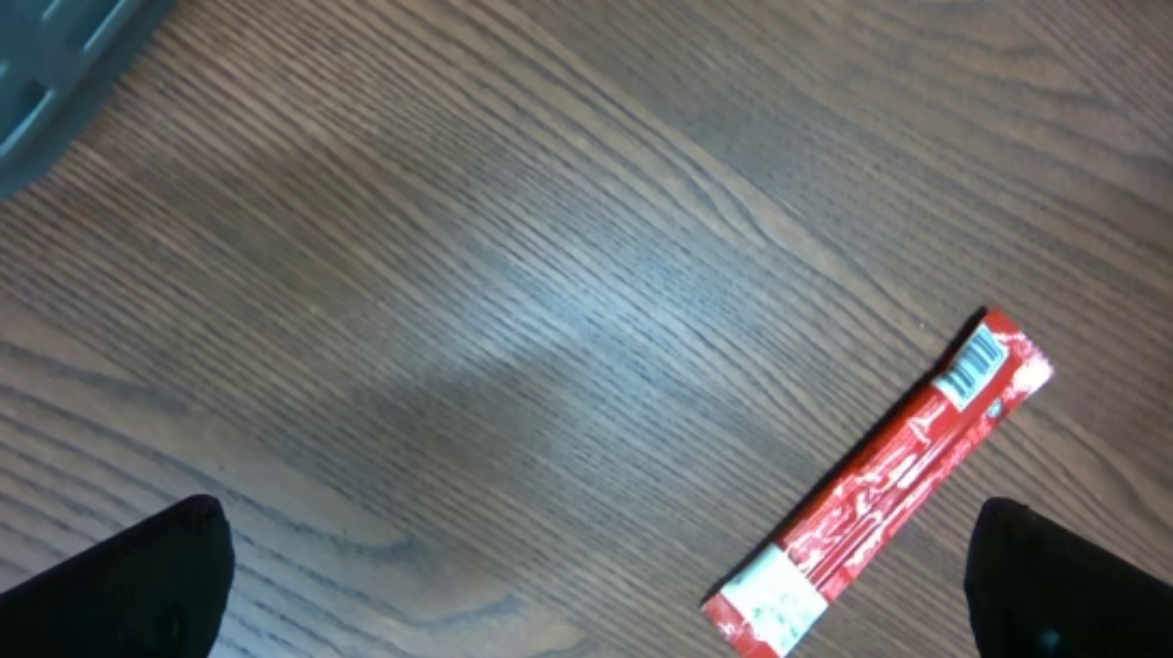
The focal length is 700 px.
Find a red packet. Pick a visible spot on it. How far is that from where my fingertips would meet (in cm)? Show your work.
Where the fingertips would meet: pixel (583, 537), depth ≈ 9.5 cm
Red packet: pixel (790, 581), depth ≈ 23.9 cm
Forward = object depth − fingertip depth = 23.9 − 9.5 = 14.4 cm
Right of the fingertips ≈ 7.0 cm
Down from the fingertips ≈ 6.6 cm
Straight-line distance = √(forward² + right² + down²) = √(14.4² + 7.0² + 6.6²) = 17.3 cm
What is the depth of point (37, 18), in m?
0.14
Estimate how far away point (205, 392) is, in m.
0.21
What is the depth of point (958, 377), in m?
0.26
